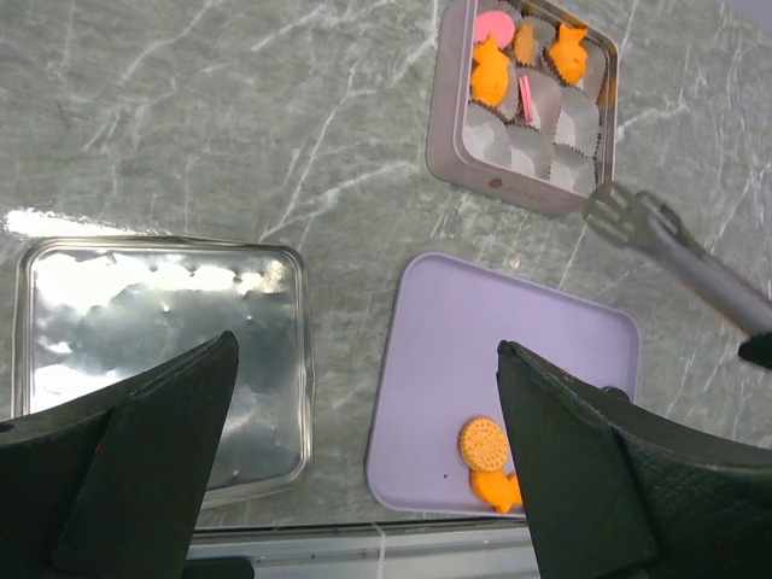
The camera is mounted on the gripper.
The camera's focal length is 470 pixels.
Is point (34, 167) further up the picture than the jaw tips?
Yep.
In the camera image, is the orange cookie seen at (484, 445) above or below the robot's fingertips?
In the camera image, the orange cookie seen at (484, 445) is below the robot's fingertips.
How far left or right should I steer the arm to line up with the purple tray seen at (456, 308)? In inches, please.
It's 2.7 in to the right.
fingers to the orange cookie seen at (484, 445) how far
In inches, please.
approx 12.0 in
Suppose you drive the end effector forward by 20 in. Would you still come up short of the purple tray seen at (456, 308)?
Nope
